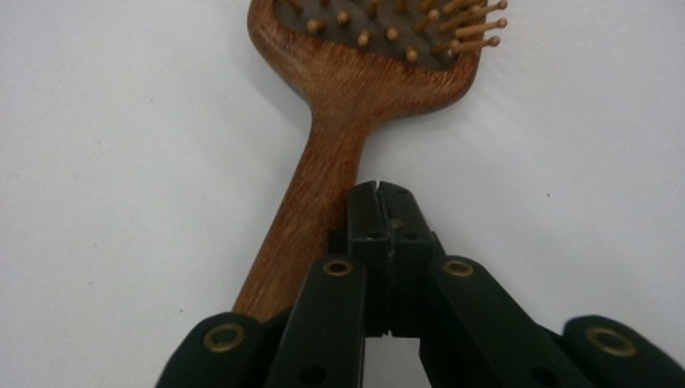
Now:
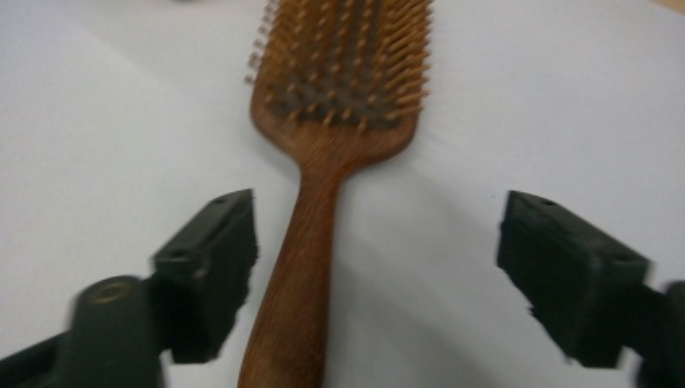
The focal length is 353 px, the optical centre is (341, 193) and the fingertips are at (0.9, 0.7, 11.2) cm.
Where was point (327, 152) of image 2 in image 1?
[354, 88]
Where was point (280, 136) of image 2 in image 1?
[288, 58]
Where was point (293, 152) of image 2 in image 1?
[305, 82]
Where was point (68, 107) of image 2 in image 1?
out of view
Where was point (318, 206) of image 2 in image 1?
[335, 162]
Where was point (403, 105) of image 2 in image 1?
[463, 39]
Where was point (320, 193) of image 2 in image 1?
[340, 144]
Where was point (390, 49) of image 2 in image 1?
out of view
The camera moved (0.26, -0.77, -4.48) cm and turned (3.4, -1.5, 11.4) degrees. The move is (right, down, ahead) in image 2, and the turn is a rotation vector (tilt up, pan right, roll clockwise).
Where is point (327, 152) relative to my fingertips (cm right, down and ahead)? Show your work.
Match in image 1: (354, 88)
Lens distortion: small
With the camera's turn undone = (354, 88) rotated by (-3.4, 1.5, -11.4) degrees = (344, 109)
Disparity in y = 109 − 152 = -43 px
Pixels from centre = 109 − 193 = -84 px
Depth = (focal length × move down − pixels from centre × move ahead) / disparity = (353 × (-0.77) − (-84) × (-4.48)) / (-43) = (-271.81 − 376.32) / (-43) = -648.13 / (-43) = 15.1 cm
Right of the camera = (x − centre x) × depth / focal length = (327 − 341) × 15.1 / 353 = -0.6 cm
Down from the camera = (y − centre y) × depth / focal length = (152 − 193) × 15.1 / 353 = -1.8 cm
Offset = (right, down, depth) − fingertips = (-0.6, -1.8, 15.1) − (0.9, 0.7, 11.2) = (-1.5, -2.5, 3.9) cm
Between the fingers? no
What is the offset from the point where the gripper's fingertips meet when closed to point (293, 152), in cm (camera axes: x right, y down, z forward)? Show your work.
Match in image 1: (305, 82)
Lens distortion: small
With the camera's turn undone = (305, 82) rotated by (-3.4, 1.5, -11.4) degrees = (296, 113)
Disparity in y = 113 − 152 = -39 px
Pixels from centre = 113 − 193 = -80 px
Depth = (focal length × move down − pixels from centre × move ahead) / disparity = (353 × (-0.77) − (-80) × (-4.48)) / (-39) = (-271.81 − 358.4) / (-39) = -630.21 / (-39) = 16.2 cm
Right of the camera = (x − centre x) × depth / focal length = (293 − 341) × 16.2 / 353 = -2.2 cm
Down from the camera = (y − centre y) × depth / focal length = (152 − 193) × 16.2 / 353 = -1.9 cm
Offset = (right, down, depth) − fingertips = (-2.2, -1.9, 16.2) − (0.9, 0.7, 11.2) = (-3.1, -2.6, 5.0) cm
Between the fingers? no
